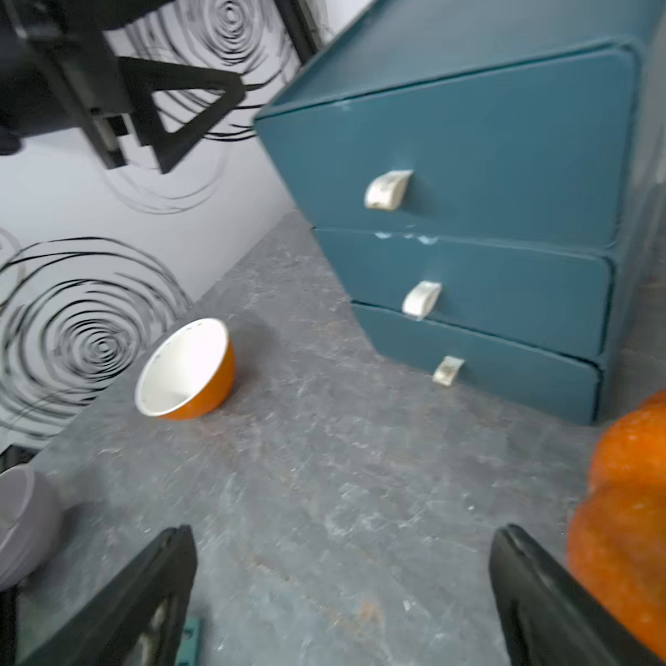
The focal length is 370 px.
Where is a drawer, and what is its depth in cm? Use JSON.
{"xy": [528, 294], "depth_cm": 19.5}
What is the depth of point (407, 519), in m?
0.270
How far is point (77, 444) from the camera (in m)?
0.500
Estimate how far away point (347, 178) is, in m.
0.206
